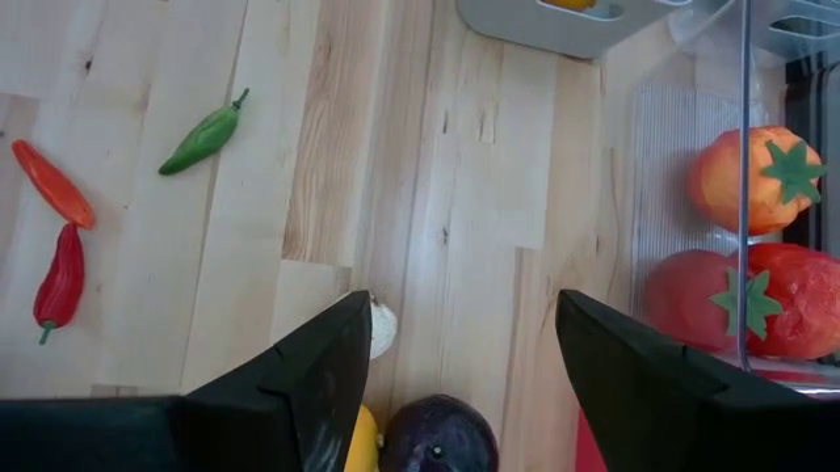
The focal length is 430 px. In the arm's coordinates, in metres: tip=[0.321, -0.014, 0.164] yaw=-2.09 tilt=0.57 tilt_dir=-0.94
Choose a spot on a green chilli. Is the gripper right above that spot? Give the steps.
Green chilli: pixel (208, 137)
Going straight down, the gripper lands at: (374, 306)
Offset right in the image ≈ -0.100 m
Offset up in the image ≈ 0.096 m
Image right, in the arm's axes = (cos(yaw), sin(yaw)) = (cos(-2.09), sin(-2.09)) = (-0.496, -0.868)
Image up, in the arm's axes = (-sin(yaw), cos(yaw)) = (0.868, -0.496)
Move = offset right × image right + offset up × image up = -0.100 × (-0.496, -0.868) + 0.096 × (0.868, -0.496) = (0.133, 0.039) m
New position = tip + move = (0.321, -0.014) + (0.133, 0.039) = (0.454, 0.025) m
Distance to move = √(0.133² + 0.039²) = 0.139 m
Lined up (within 0.02 m)? 0.139 ≥ 0.02, so no
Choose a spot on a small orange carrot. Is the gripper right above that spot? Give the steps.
Small orange carrot: pixel (62, 196)
Going straight down, the gripper lands at: (374, 306)
Offset right in the image ≈ -0.169 m
Offset up in the image ≈ 0.058 m
Image right, in the arm's axes = (cos(yaw), sin(yaw)) = (cos(-2.09), sin(-2.09)) = (-0.496, -0.868)
Image up, in the arm's axes = (-sin(yaw), cos(yaw)) = (0.868, -0.496)
Move = offset right × image right + offset up × image up = -0.169 × (-0.496, -0.868) + 0.058 × (0.868, -0.496) = (0.134, 0.118) m
New position = tip + move = (0.321, -0.014) + (0.134, 0.118) = (0.455, 0.104) m
Distance to move = √(0.134² + 0.118²) = 0.179 m
Lined up (within 0.02 m)? 0.179 ≥ 0.02, so no
